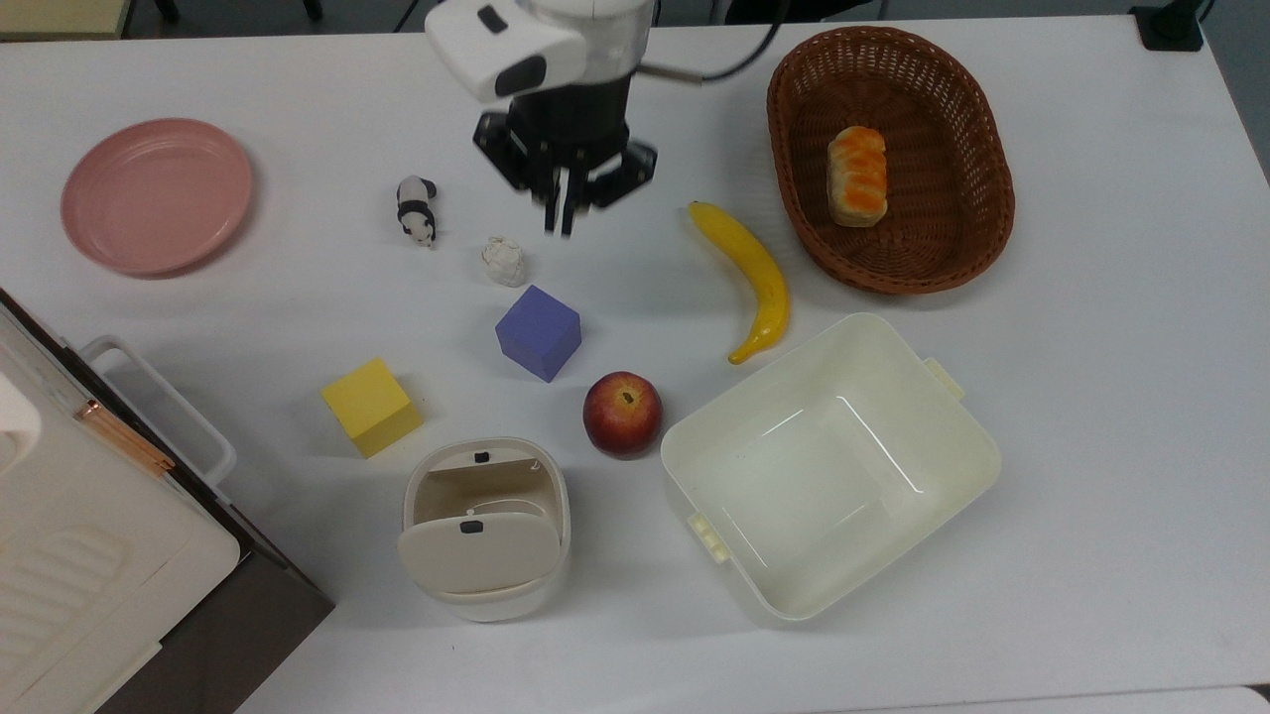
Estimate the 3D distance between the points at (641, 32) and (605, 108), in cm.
5.7
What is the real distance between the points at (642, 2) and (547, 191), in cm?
18.7
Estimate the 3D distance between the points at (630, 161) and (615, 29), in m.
0.13
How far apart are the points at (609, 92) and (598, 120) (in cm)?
2.1
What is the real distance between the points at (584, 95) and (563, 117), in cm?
2.3
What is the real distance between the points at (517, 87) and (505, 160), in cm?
13.1
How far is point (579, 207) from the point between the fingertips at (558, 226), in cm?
4.7
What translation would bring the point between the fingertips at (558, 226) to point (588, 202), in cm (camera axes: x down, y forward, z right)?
-1.2, -4.0, 2.6
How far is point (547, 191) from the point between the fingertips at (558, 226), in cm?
5.2
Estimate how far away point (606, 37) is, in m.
0.49
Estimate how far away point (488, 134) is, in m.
0.61
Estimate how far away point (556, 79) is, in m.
0.50
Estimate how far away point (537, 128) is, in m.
0.56
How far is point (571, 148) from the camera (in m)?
0.60
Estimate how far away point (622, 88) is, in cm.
54.7
